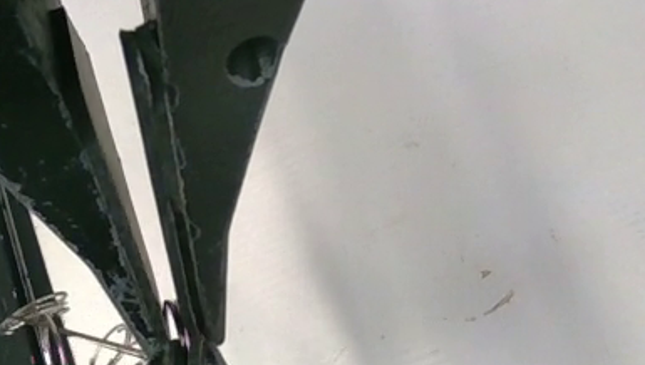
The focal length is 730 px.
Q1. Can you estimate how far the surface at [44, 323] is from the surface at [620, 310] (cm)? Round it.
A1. Somewhere around 32 cm.

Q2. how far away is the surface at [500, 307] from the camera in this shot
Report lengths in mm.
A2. It's roughly 375 mm from the lens.

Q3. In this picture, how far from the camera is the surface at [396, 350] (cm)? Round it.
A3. Around 38 cm.

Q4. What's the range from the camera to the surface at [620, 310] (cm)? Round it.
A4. 36 cm.

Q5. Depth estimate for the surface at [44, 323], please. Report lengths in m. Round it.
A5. I'd say 0.42 m.

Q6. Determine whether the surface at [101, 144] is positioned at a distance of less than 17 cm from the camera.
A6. Yes.

